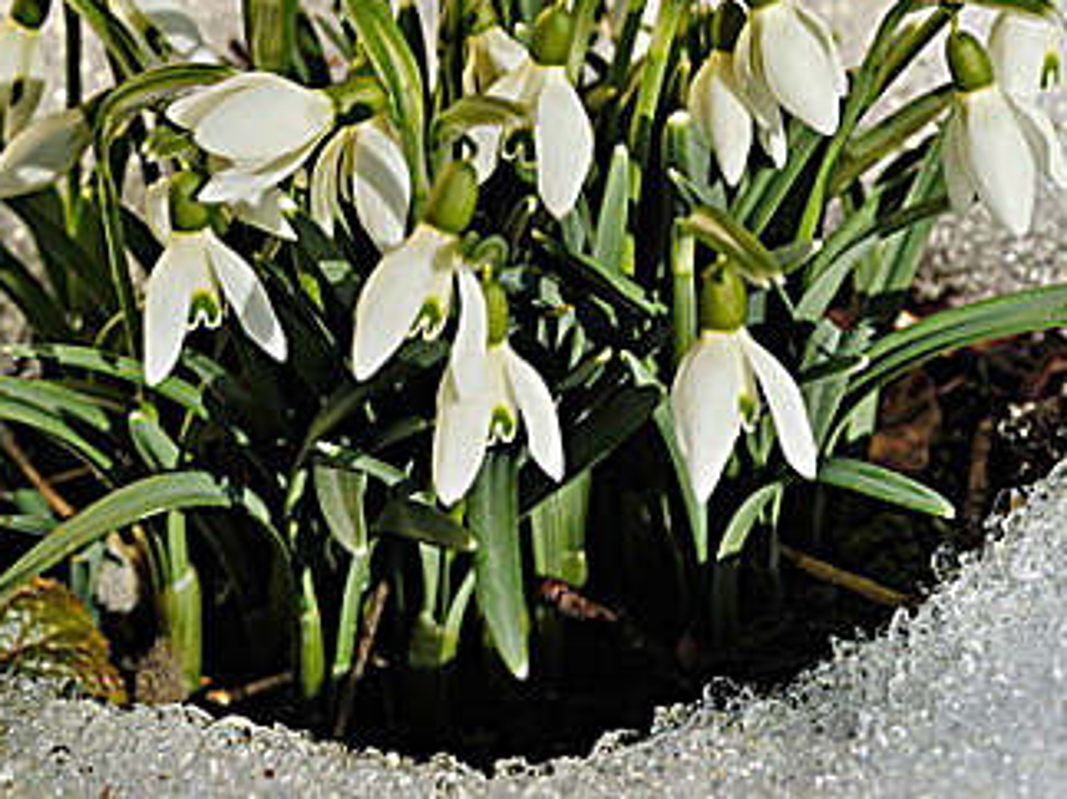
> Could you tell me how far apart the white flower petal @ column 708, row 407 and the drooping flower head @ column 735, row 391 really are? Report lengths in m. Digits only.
0.004
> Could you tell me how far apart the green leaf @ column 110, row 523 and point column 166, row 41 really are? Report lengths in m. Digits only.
0.064
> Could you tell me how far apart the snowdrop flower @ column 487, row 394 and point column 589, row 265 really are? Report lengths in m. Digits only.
0.039
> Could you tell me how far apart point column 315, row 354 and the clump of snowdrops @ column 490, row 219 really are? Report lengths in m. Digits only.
0.028
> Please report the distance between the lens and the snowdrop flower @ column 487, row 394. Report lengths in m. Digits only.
0.375
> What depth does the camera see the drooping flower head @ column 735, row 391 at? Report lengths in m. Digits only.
0.374
